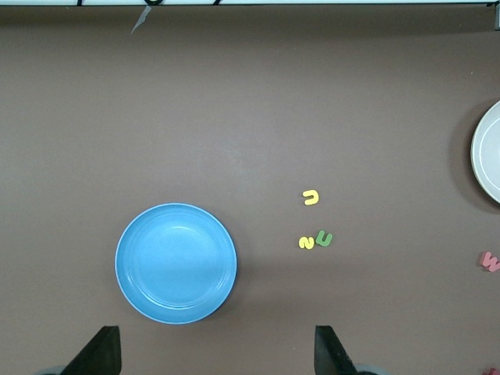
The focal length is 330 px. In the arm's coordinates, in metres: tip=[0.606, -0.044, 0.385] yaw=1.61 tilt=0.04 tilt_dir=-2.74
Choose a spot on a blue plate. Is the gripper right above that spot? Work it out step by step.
Blue plate: pixel (177, 264)
Spot straight below the gripper: (237, 234)
Offset right in the image: about -0.101 m
Offset up in the image: about -0.049 m
Image right, in the arm's axes = (cos(yaw), sin(yaw)) = (cos(1.61), sin(1.61)) = (-0.039, 0.999)
Image up, in the arm's axes = (-sin(yaw), cos(yaw)) = (-0.999, -0.039)
Move = offset right * image right + offset up * image up = -0.101 * (-0.039, 0.999) + (-0.049) * (-0.999, -0.039) = (0.053, -0.099) m
New position = tip + move = (0.606, -0.044) + (0.053, -0.099) = (0.659, -0.143) m
Length of the move = sqrt(0.053^2 + (-0.099)^2) = 0.112 m
Lined up (within 0.02 m)? 0.112 >= 0.02, so no
